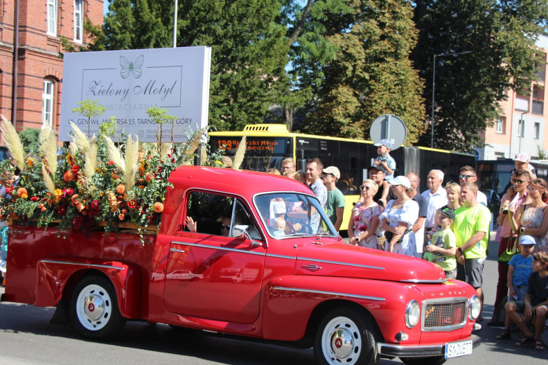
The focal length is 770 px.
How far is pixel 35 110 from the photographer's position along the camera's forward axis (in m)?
34.7

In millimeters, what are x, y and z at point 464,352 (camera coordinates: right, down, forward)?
(1769, 1577, 7129)

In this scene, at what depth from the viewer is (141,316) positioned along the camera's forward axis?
8.12 metres

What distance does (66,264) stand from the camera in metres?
8.41

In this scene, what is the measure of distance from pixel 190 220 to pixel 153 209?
423 mm

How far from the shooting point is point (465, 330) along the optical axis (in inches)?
288

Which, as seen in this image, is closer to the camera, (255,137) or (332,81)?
(255,137)

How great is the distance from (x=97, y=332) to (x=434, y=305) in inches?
144

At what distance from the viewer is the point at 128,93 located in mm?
13384

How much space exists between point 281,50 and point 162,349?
75.0 ft

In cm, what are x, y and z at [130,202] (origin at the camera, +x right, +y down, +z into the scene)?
(-154, 22, 819)

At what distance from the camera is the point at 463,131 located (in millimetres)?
44706

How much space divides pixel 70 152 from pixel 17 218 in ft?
3.23

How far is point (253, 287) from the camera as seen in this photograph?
7.44 metres

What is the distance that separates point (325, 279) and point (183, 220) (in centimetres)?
175

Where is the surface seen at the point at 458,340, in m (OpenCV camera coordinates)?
(1.73, 1.49, 7.22)

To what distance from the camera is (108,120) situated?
43.5 feet

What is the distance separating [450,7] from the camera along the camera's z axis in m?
41.8

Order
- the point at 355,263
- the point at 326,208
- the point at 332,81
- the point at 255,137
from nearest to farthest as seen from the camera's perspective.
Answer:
the point at 355,263 → the point at 326,208 → the point at 255,137 → the point at 332,81

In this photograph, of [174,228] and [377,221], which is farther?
[377,221]

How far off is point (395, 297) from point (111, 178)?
3.59 meters

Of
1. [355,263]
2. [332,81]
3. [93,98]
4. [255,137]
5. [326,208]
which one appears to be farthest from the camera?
[332,81]
